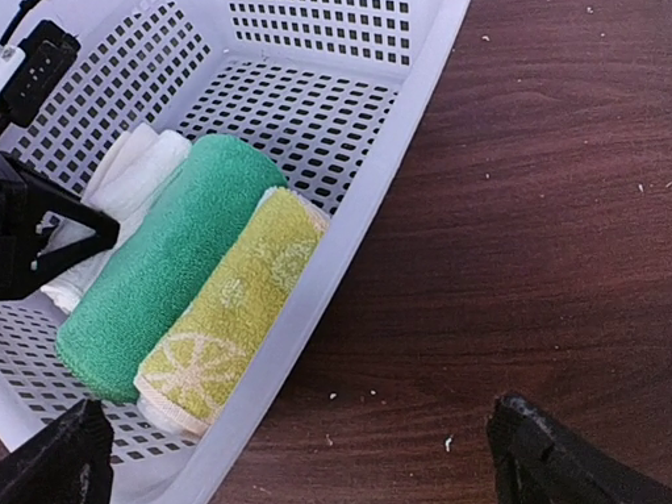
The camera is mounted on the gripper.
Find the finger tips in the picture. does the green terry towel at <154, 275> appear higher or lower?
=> Higher.
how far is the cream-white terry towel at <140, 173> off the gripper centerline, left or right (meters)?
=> Left 0.097 m.
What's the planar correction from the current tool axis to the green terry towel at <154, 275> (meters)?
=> Left 0.069 m, down 0.032 m.
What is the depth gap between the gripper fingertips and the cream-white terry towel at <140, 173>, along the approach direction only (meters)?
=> Around 0.183 m.
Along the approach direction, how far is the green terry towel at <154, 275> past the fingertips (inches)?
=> Around 4.3 in.
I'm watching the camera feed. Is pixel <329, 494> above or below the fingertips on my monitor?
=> Below.
